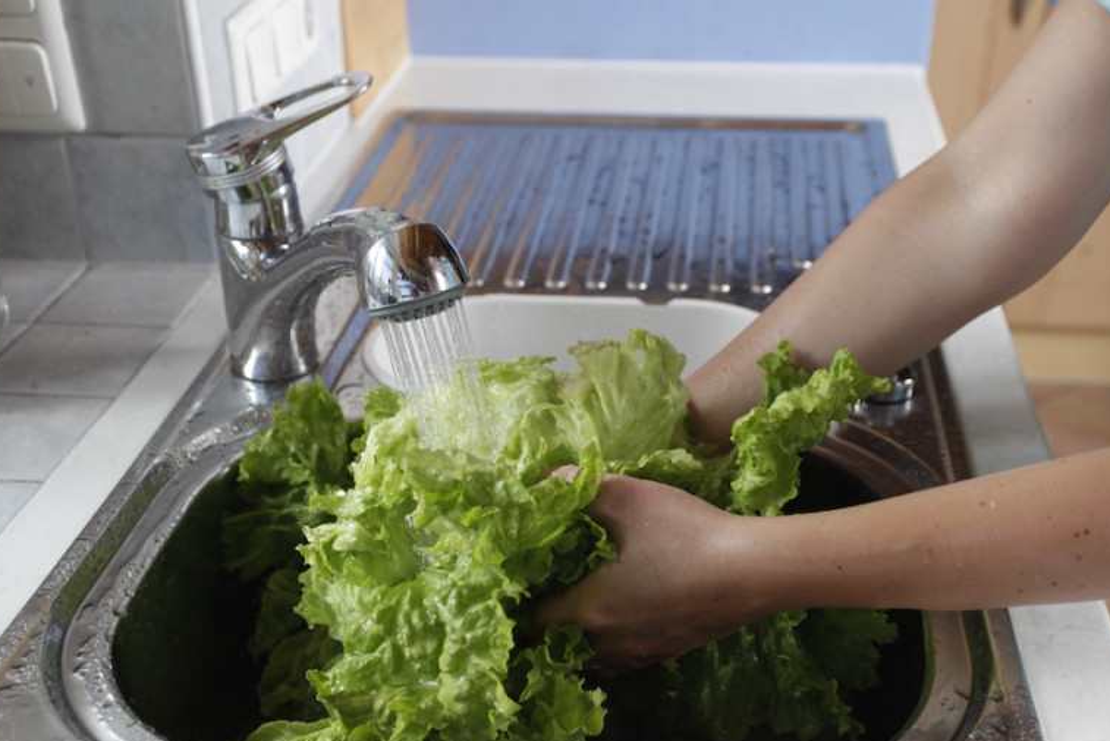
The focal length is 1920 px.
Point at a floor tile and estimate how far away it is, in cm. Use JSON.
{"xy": [71, 360], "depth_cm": 101.1}
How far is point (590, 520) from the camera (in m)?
0.777
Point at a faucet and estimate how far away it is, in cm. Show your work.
Position in the image: (301, 254)
Edges: (222, 125), (392, 319)
Apparent span = √((392 - 222)² + (319 - 125)²) = 258 px
Real span ≈ 12.3 cm
Distance = focal length × real span / apparent span = 1920 × 12.3 / 258 = 91.5 cm
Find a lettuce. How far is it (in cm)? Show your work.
Position in the image: (500, 548)
Edges: (260, 618), (881, 383)
Apparent span = √((881 - 260)² + (618 - 383)²) = 664 px
Real span ≈ 27.7 cm
Distance = focal length × real span / apparent span = 1920 × 27.7 / 664 = 80.1 cm
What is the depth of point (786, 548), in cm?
77.1
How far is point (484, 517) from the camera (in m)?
0.748
